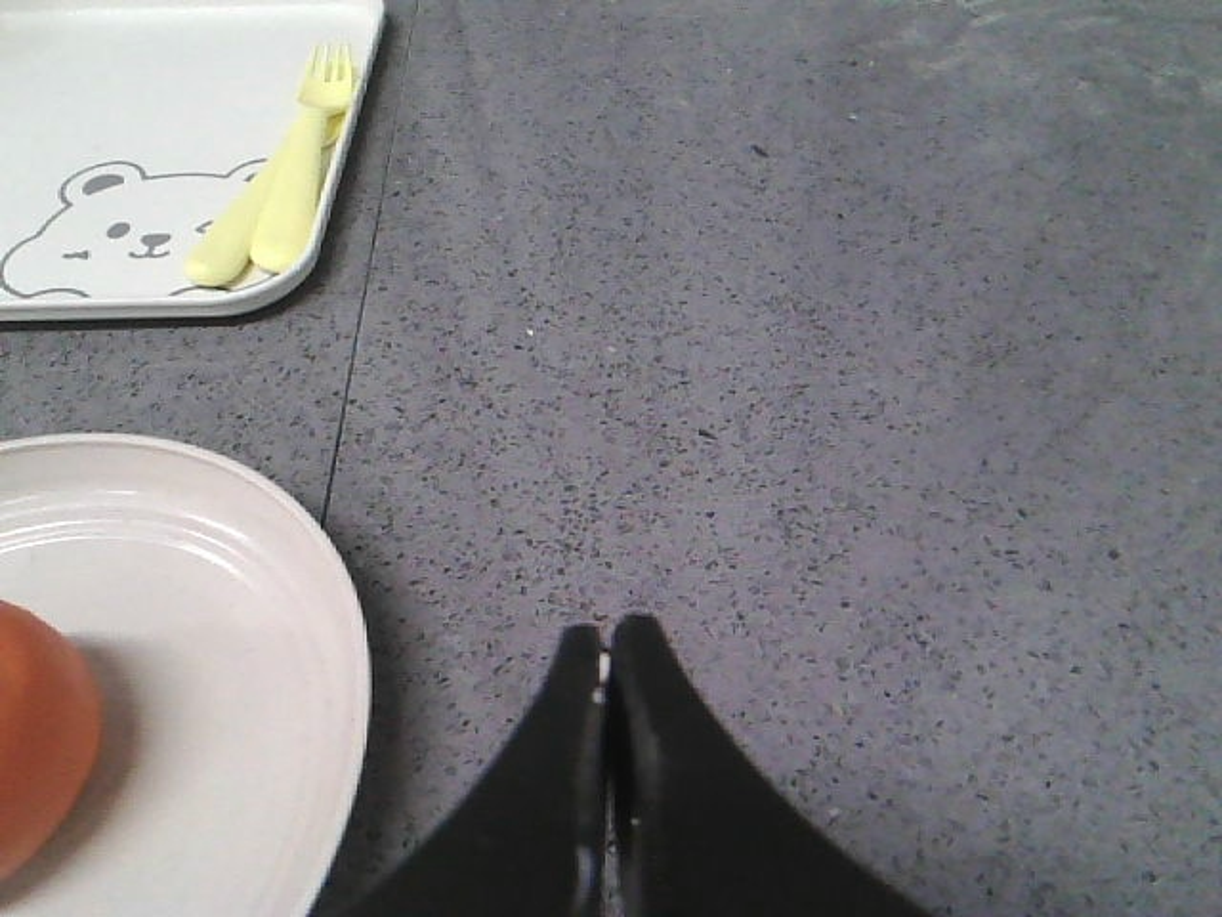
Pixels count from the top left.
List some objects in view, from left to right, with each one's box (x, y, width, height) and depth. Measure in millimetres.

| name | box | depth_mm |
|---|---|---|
| white bear tray | [0, 0, 384, 321] | 448 |
| white plate | [0, 434, 370, 483] | 267 |
| yellow spoon | [185, 113, 161, 174] | 370 |
| yellow fork | [250, 46, 105, 227] | 378 |

